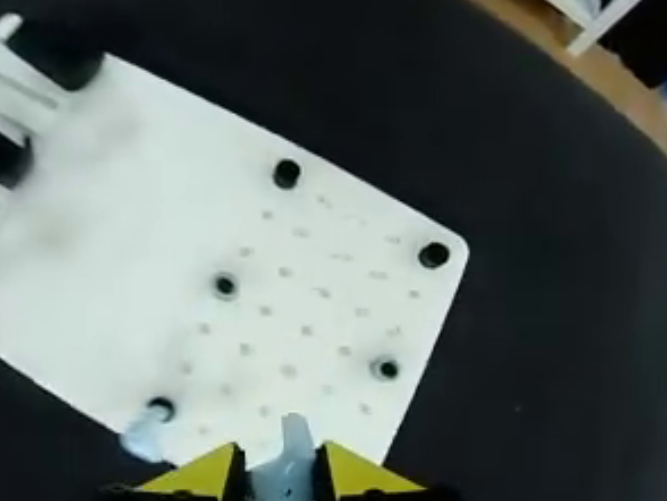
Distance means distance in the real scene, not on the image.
Point (318, 388) and point (252, 182) sit about 0.10 m from each other.
Of point (91, 338) and point (409, 438), the more distant from the viewpoint is point (409, 438).
Point (252, 182) has a depth from the camera of 0.22 m.
Seen from the camera, point (389, 177) lies at a depth of 0.25 m.
